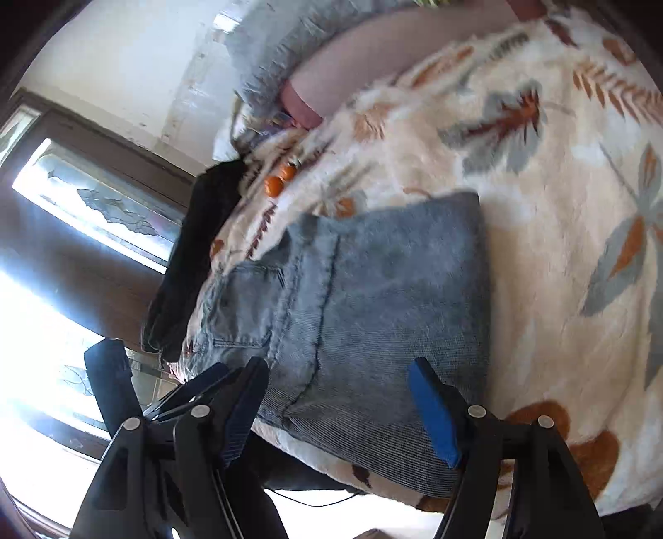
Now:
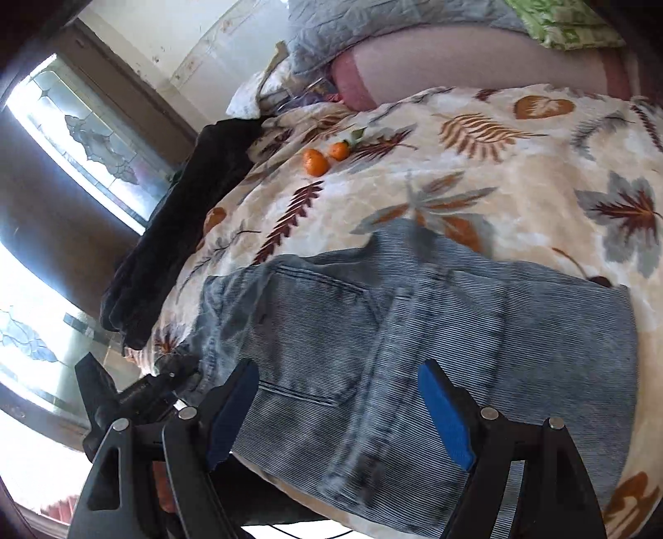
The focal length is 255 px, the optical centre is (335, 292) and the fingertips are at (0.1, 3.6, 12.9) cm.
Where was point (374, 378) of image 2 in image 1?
[277, 321]
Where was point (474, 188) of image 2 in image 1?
[361, 169]
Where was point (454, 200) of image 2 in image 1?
[347, 184]
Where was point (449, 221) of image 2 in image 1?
[340, 202]
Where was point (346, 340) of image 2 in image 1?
[268, 303]
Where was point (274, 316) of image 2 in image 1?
[233, 299]
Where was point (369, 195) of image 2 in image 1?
[299, 201]
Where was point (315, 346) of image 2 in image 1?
[253, 312]
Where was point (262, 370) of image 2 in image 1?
[226, 334]
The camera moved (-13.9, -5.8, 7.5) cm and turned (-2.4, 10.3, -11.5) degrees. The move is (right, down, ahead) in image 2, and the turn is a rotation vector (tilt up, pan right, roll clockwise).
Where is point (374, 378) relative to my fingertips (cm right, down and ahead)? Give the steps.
In image 1: (277, 321)
Lens distortion: small
Corrected for the turn = (277, 321) rotated by (2.4, -10.3, 11.5) degrees = (223, 294)
Parallax in x = 223 − 374 = -151 px
Pixels from centre = 223 − 335 = -112 px
Depth = (focal length × move right − pixels from centre × move ahead) / parallax = (255 × (-13.9) − (-112) × 7.5) / (-151) = (-3544.5 − (-840)) / (-151) = -2704.5 / (-151) = 17.9 cm
Right of the camera ≈ 2.8 cm
Down from the camera ≈ 6.3 cm
Offset = (right, down, depth) − fingertips = (2.8, 6.3, 17.9) − (0.1, 3.6, 12.9) = (2.7, 2.7, 5.0) cm
Is that point where the fingertips would close? no
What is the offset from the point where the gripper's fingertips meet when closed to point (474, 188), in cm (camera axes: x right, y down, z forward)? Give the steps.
In image 1: (361, 169)
Lens distortion: too large to triangulate
Estimated depth ≈ 23.2 cm
Right of the camera ≈ 15.1 cm
Down from the camera ≈ -11.3 cm
Offset = (right, down, depth) − fingertips = (15.1, -11.3, 23.2) − (0.1, 3.6, 12.9) = (15.0, -14.9, 10.3) cm
Is that point where the fingertips would close? no
